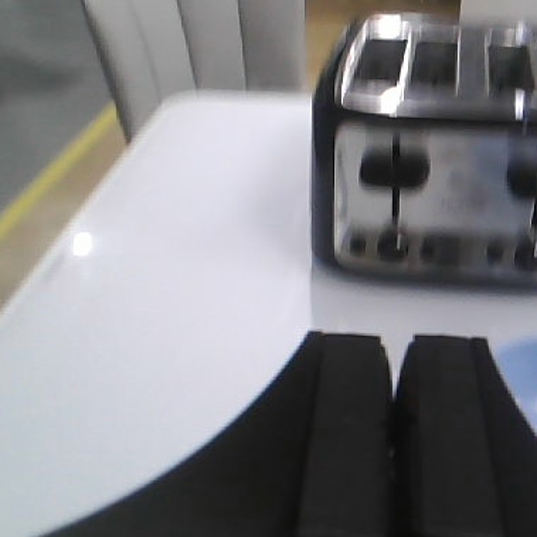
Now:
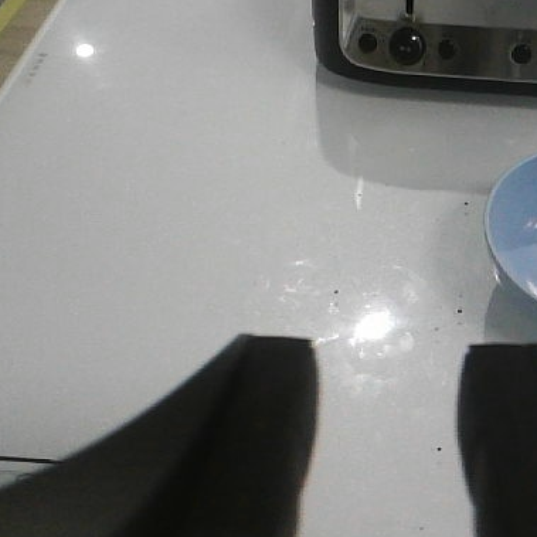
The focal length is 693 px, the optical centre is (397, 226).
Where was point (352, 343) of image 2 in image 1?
hidden
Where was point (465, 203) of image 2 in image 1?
hidden
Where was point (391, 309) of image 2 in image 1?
hidden
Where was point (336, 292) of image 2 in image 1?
hidden
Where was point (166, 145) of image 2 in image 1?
[173, 338]
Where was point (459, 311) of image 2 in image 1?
hidden
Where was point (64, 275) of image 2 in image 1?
[71, 465]
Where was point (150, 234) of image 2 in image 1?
[155, 423]
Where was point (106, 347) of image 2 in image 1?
hidden
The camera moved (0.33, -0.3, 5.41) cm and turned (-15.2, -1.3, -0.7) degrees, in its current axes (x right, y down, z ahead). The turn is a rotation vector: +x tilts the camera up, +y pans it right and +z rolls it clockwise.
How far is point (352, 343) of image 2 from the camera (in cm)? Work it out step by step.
Same point in image 1: hidden, so can't triangulate
Depth by eye ≈ 41.0 cm
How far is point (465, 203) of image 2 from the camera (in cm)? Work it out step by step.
Same point in image 1: hidden, so can't triangulate
Depth by eye ≈ 48.3 cm
